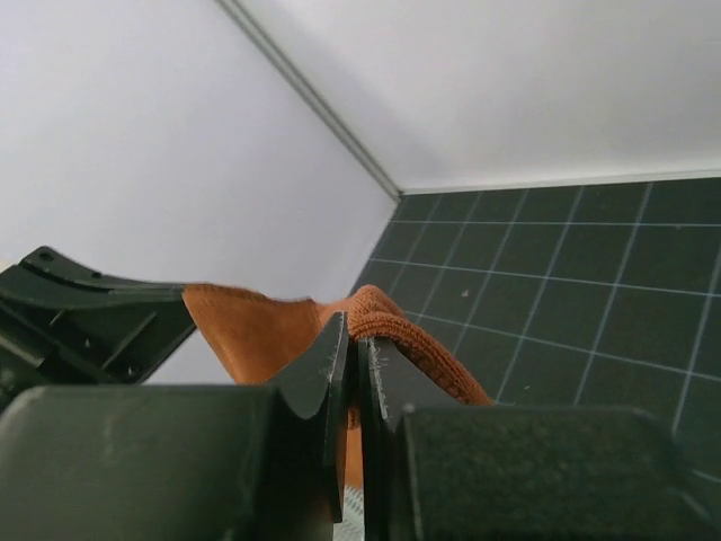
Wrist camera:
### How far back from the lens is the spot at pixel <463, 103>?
76.7 cm.

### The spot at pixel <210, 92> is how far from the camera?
81.4 cm.

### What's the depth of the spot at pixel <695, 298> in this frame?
54.8 cm.

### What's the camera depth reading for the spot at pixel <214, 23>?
80.4 cm.

